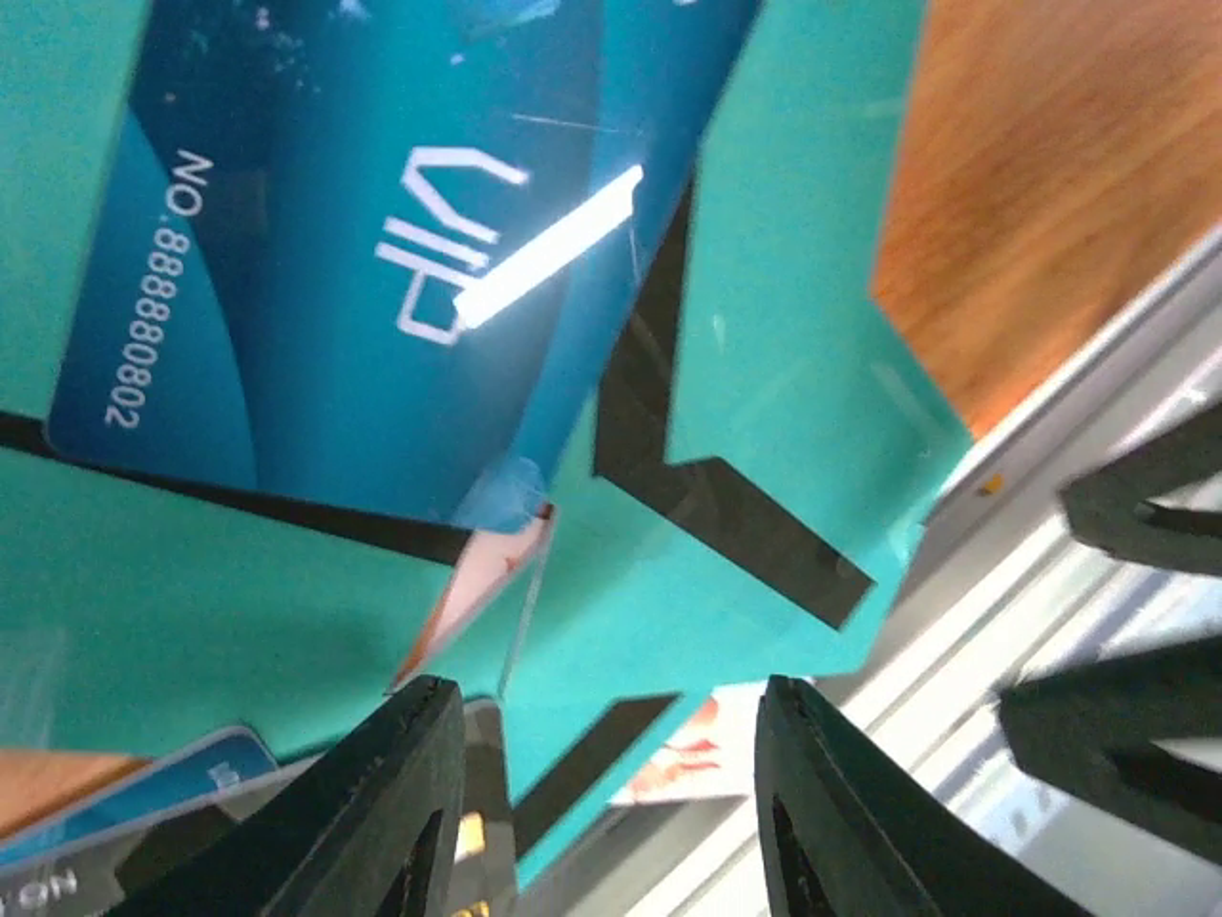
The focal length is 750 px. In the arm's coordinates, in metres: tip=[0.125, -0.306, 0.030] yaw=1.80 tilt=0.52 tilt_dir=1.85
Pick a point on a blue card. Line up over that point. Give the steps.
Blue card: at (384, 220)
Spot straight below the gripper: (542, 629)
Error right in the picture ≈ -0.017 m
Error up in the picture ≈ 0.059 m
Picture right, in the arm's axes = (cos(yaw), sin(yaw)) = (cos(1.80), sin(1.80)) = (-0.227, 0.974)
Picture up, in the arm's axes = (-sin(yaw), cos(yaw)) = (-0.974, -0.227)
Move = error right × picture right + error up × picture up = -0.017 × (-0.227, 0.974) + 0.059 × (-0.974, -0.227) = (-0.054, -0.030) m
Goal = tip + move = (0.125, -0.306) + (-0.054, -0.030) = (0.071, -0.336) m
Distance to move = √((-0.054)² + (-0.030)²) = 0.062 m
Already lined up (within 0.02 m)? 0.062 ≥ 0.02, so no
